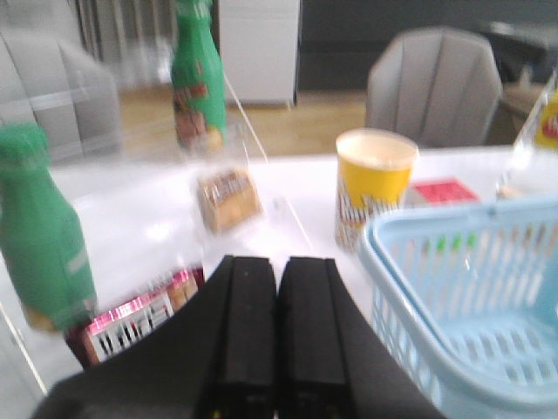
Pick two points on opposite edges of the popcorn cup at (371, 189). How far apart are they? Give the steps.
Real span ~ 9.7 cm
Edge pixels: (338, 189), (405, 190)
Span in pixels = sqrt((405 - 338)**2 + (190 - 189)**2) = 67 px
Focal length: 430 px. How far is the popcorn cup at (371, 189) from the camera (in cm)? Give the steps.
Depth = focal length * real span / span in pixels = 430 * 9.7 / 67 = 62.3 cm
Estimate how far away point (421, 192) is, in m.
0.69
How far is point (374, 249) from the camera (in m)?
0.41
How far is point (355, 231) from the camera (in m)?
0.66
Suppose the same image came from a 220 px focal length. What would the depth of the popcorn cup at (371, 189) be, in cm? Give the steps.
Depth = focal length * real span / span in pixels = 220 * 9.7 / 67 = 31.9 cm
